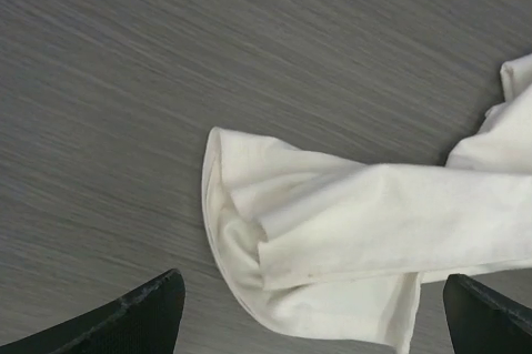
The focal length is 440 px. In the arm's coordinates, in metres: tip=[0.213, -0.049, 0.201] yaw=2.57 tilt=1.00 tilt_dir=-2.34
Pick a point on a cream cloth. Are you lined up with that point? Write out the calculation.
Cream cloth: pixel (328, 243)
Going straight down, the gripper lands at: (248, 278)
Gap right in the picture ≈ 0.053 m
Gap up in the picture ≈ 0.025 m
Picture right, in the arm's axes = (cos(yaw), sin(yaw)) = (cos(2.57), sin(2.57)) = (-0.841, 0.541)
Picture up, in the arm's axes = (-sin(yaw), cos(yaw)) = (-0.541, -0.841)
Move = gap right · picture right + gap up · picture up = 0.053 · (-0.841, 0.541) + 0.025 · (-0.541, -0.841) = (-0.058, 0.008) m
Target = tip + move = (0.213, -0.049) + (-0.058, 0.008) = (0.155, -0.041) m
Distance to move = √((-0.058)² + 0.008²) = 0.059 m
Lined up (within 0.02 m)? 0.059 ≥ 0.02, so no
